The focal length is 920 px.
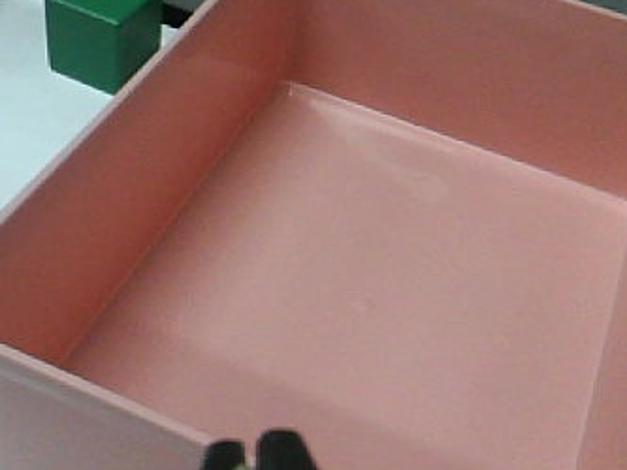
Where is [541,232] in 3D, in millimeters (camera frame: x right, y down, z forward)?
(120, -1, 503)

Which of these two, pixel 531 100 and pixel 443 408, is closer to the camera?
pixel 443 408

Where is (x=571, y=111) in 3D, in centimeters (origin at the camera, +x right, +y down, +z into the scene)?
(13.7, -6.6, 51.1)

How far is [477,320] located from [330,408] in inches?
3.68

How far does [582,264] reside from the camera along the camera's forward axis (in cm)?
49.1

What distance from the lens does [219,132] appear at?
1.600ft

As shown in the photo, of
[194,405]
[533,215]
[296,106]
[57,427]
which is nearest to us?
[57,427]

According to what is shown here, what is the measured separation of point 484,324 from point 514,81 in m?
0.142

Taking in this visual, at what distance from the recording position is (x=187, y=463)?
28.1cm

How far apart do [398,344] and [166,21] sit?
28.0 cm

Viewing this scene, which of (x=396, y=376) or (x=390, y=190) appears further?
(x=390, y=190)

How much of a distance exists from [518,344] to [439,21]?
179mm

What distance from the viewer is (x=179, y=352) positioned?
1.338ft

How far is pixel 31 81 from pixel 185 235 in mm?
151

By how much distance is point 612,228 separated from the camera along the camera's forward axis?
51.4 centimetres

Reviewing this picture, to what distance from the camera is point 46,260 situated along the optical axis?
1.150ft

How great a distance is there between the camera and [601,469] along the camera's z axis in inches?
14.40

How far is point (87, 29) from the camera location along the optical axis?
1.664 feet

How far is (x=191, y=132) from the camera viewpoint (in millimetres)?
450

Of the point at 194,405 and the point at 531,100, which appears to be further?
the point at 531,100

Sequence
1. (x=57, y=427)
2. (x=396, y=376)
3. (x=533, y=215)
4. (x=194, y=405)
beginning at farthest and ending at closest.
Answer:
1. (x=533, y=215)
2. (x=396, y=376)
3. (x=194, y=405)
4. (x=57, y=427)

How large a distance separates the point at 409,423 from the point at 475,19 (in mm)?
220

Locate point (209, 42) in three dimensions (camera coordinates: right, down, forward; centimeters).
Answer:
(-4.9, -9.1, 43.5)
